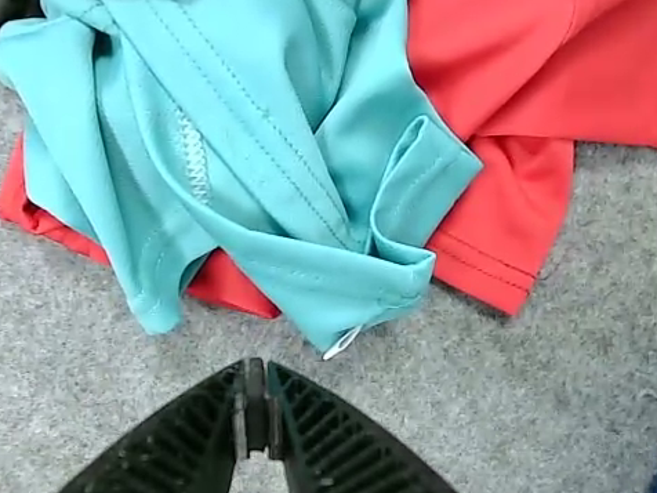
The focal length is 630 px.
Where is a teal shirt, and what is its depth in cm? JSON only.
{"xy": [239, 109], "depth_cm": 18.2}
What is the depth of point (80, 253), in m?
0.245
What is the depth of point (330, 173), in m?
0.204
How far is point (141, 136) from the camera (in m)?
0.181
